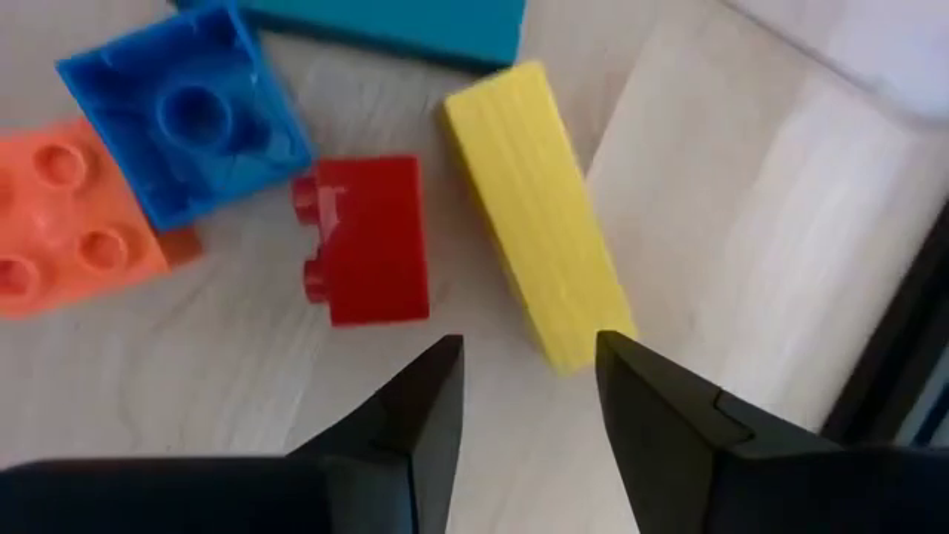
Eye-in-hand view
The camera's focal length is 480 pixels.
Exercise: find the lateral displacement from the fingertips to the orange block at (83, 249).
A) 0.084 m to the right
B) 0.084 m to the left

B

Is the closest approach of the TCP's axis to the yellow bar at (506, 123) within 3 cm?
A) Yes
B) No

B

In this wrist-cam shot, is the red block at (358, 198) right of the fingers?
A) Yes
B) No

B

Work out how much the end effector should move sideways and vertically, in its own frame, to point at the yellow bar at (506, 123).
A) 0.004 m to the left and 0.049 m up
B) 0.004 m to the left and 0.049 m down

A

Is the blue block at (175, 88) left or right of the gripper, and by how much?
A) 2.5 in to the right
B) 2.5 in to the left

B

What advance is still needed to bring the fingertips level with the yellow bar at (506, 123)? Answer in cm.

1.3 cm

